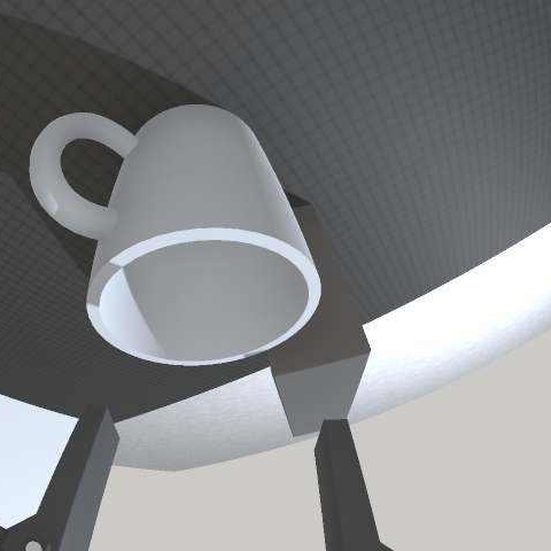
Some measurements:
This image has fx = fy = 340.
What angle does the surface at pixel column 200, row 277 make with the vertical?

3 degrees.

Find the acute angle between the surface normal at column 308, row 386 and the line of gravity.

0 degrees.

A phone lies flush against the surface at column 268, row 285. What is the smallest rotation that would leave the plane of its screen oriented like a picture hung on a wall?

2 degrees.

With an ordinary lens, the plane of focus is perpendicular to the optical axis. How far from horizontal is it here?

53 degrees.

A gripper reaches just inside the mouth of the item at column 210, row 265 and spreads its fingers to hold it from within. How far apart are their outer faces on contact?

7 centimetres.

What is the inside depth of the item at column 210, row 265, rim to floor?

8 centimetres.

